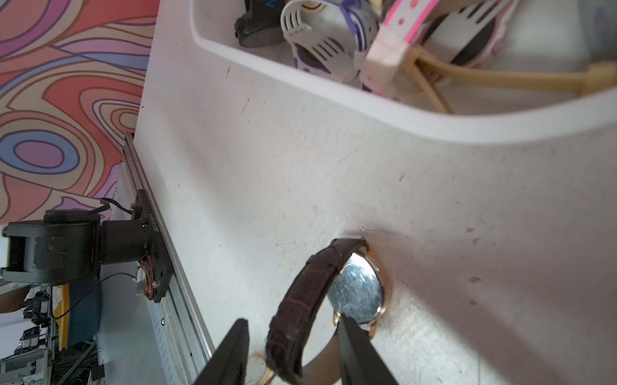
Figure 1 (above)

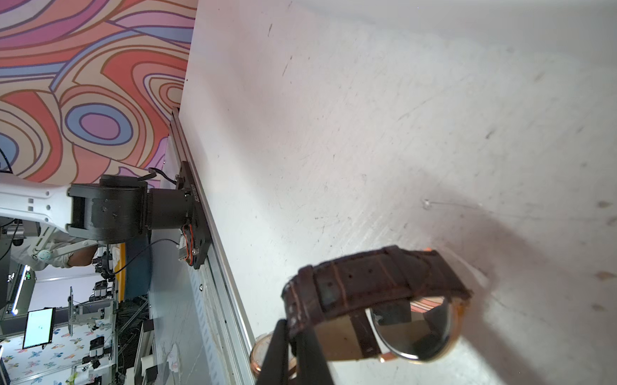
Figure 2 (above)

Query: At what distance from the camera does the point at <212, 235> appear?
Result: I'd estimate 33.4 cm.
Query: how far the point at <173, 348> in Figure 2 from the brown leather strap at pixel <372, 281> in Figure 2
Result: approx 54.2 cm
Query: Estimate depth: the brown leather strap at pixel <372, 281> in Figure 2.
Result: Approximately 8.5 cm.
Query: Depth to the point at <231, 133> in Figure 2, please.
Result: About 29.8 cm from the camera.
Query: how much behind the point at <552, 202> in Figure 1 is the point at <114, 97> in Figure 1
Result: By about 40.3 cm.
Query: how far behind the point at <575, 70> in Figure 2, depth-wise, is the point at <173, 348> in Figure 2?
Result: 37.7 cm farther.
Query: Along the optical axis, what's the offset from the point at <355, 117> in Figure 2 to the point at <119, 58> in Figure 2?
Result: By about 32.6 cm.
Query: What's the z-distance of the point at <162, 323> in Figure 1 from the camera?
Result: It's about 32.4 cm away.
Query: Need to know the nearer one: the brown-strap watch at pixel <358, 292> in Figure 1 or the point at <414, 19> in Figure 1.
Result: The point at <414, 19> in Figure 1, by the look of it.
